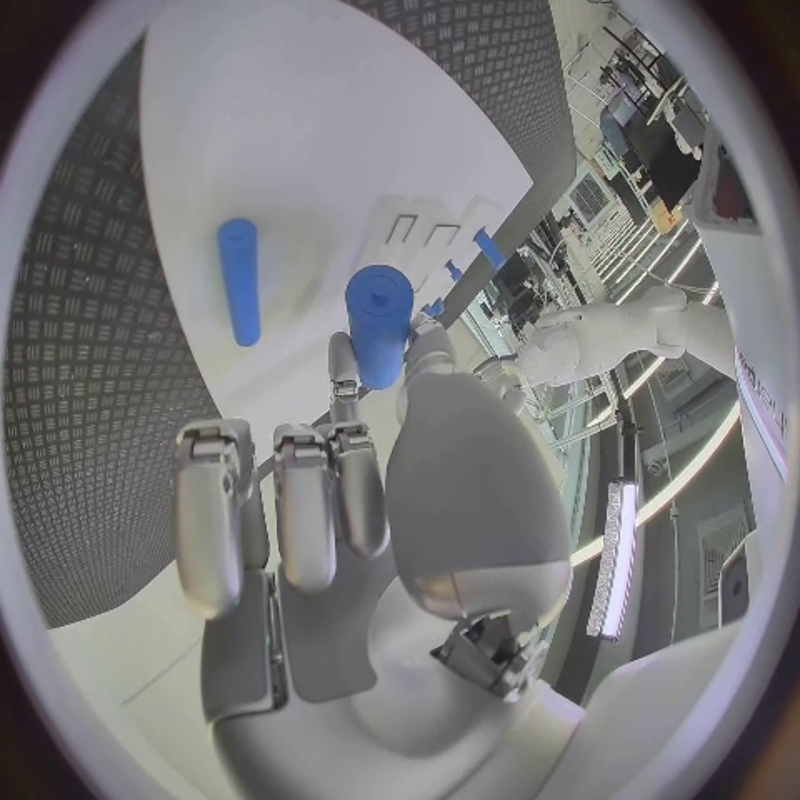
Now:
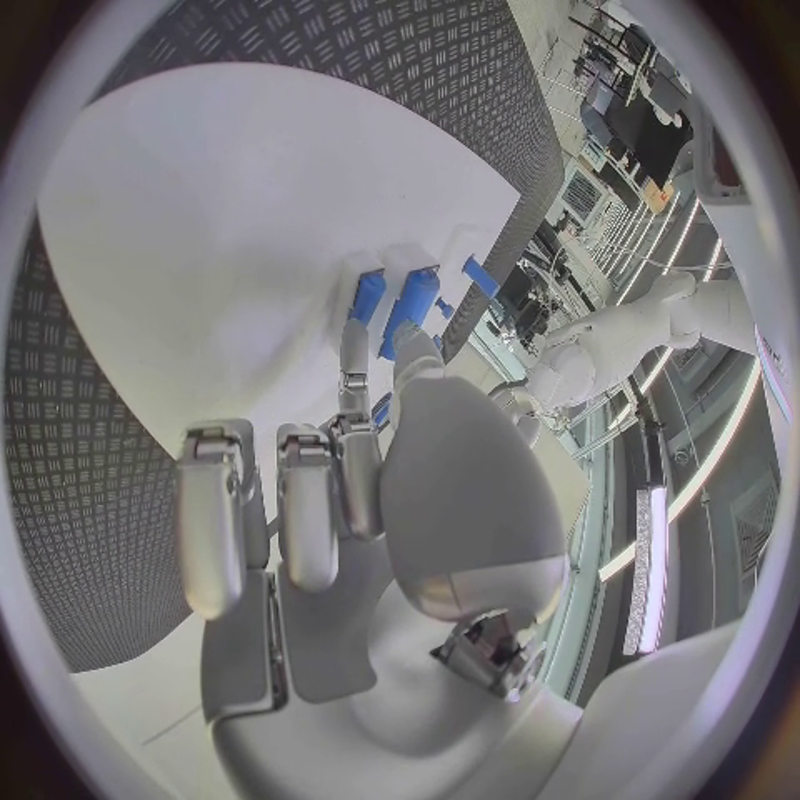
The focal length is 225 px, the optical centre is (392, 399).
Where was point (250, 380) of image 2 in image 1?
[280, 294]
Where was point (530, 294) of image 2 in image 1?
[526, 282]
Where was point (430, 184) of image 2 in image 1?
[462, 152]
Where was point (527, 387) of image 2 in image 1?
[516, 362]
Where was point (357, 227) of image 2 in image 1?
[399, 173]
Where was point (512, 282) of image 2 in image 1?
[510, 267]
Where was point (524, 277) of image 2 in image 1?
[522, 265]
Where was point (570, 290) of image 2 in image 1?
[566, 285]
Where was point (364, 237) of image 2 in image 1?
[402, 183]
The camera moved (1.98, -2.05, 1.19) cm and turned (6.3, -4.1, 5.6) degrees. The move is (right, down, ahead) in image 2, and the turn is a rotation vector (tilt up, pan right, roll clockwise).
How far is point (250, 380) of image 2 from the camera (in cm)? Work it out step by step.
Same point in image 1: (280, 294)
Lens distortion: too large to triangulate
Depth by eye ≈ 11.0 cm
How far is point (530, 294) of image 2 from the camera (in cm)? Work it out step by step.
Same point in image 1: (526, 282)
Lens distortion: too large to triangulate
Depth by eye ≈ 136.5 cm
